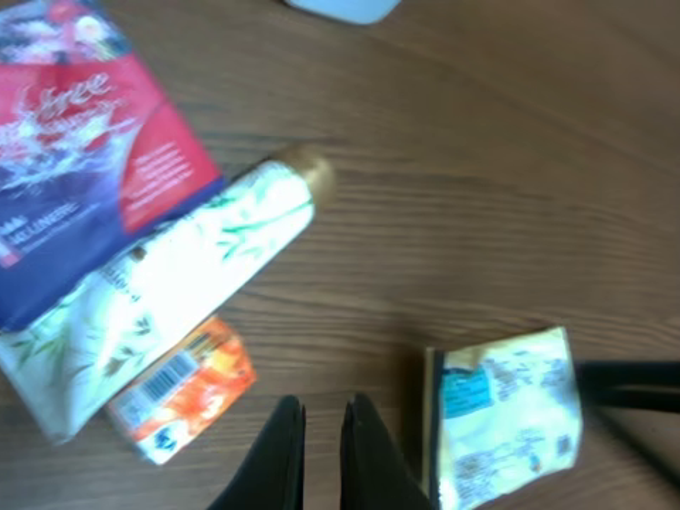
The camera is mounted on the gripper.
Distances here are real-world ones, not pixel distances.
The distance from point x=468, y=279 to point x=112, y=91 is 13 in.
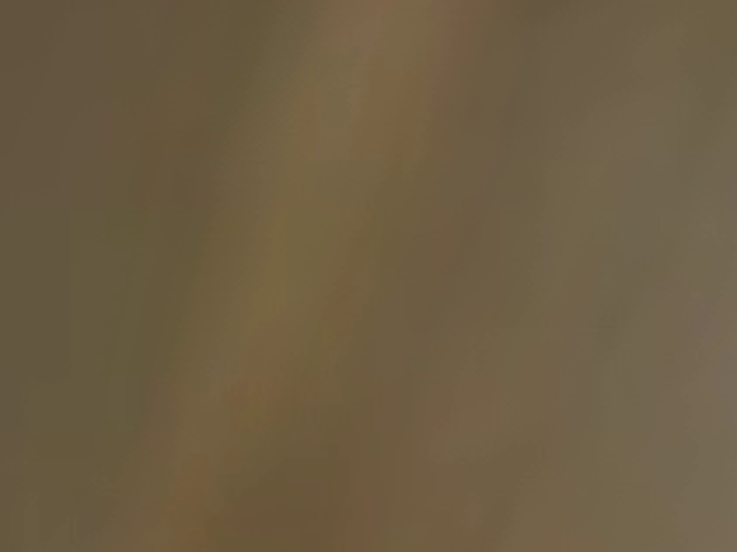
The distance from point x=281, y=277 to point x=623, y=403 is 6 in.
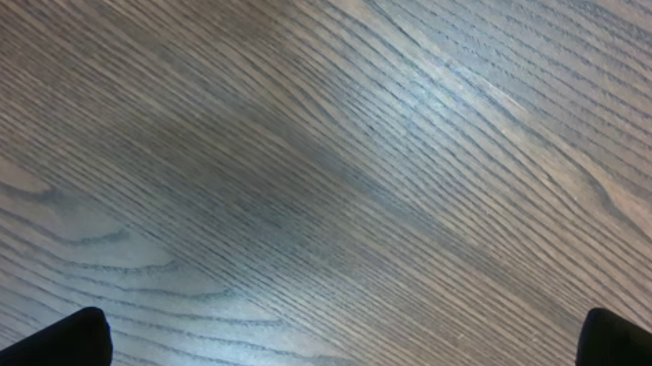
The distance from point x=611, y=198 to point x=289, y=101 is 7 in.
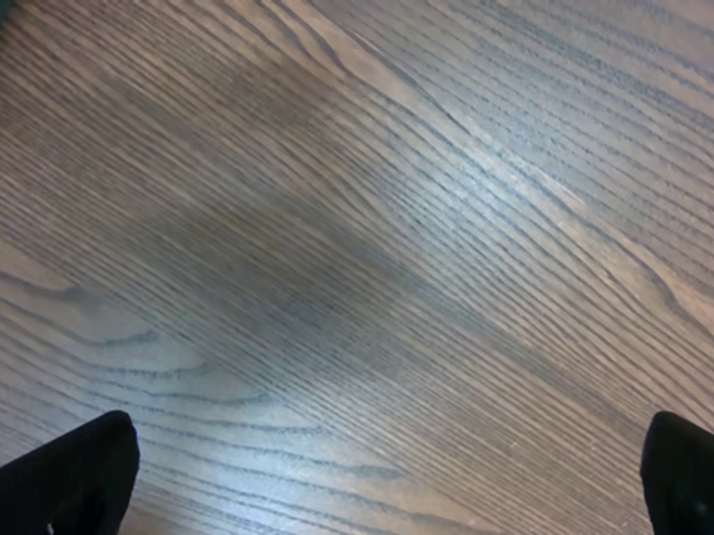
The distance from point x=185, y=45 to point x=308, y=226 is 4 in.
